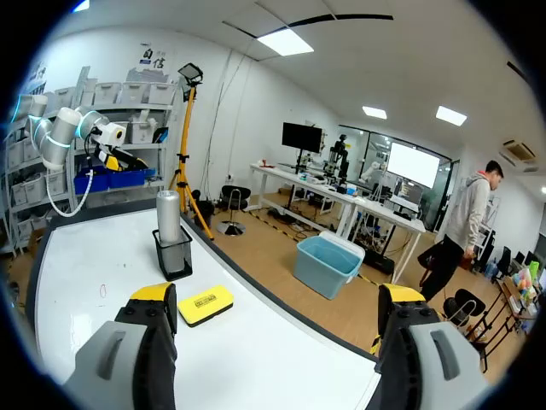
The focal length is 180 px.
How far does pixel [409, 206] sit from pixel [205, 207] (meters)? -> 2.303 meters.
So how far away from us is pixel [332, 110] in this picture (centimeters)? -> 479.6 centimeters.
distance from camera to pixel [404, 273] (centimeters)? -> 181.1 centimeters.
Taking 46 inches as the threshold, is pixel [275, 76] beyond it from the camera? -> Yes.
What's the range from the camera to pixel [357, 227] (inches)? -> 91.2 inches.
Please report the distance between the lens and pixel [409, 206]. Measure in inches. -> 60.6 inches.
